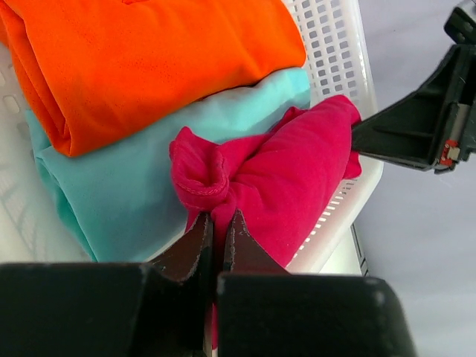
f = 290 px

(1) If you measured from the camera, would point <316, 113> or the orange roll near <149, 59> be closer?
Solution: the orange roll near <149, 59>
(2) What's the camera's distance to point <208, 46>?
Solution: 21.6 cm
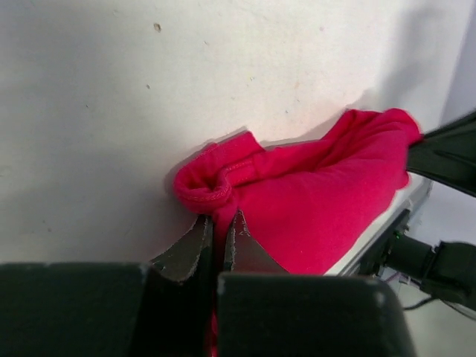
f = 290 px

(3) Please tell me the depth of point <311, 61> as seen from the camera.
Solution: 19.9 cm
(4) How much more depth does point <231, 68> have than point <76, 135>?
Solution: 4.3 cm
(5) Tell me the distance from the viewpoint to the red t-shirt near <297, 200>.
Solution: 17.7 cm
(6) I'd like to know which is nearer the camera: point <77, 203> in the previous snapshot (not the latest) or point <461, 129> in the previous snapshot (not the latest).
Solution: point <77, 203> in the previous snapshot (not the latest)
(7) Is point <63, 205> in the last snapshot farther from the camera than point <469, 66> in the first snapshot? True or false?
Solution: false
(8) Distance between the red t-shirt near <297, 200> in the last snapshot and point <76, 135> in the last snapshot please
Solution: 12.2 cm
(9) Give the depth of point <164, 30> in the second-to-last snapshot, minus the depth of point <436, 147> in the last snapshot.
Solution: -6.0 cm
